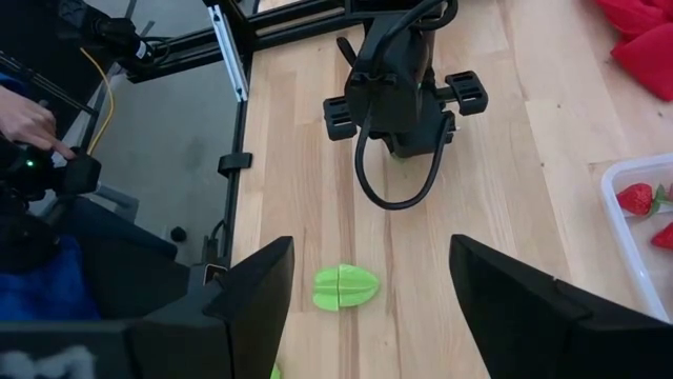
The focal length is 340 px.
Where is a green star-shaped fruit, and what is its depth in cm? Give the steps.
Location: (346, 286)
Edges: (312, 293), (378, 278)
Span in pixels = √((378 - 312)² + (293 - 278)²) = 68 px
True span ≈ 7.8 cm
Distance from the camera = focal length · true span / span in pixels = 340 · 7.8 / 68 = 39.0 cm
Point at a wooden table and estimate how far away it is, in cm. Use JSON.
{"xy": [505, 190], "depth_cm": 40.9}
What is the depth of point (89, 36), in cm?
58.5
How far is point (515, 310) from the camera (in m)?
0.07
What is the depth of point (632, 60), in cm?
39.9
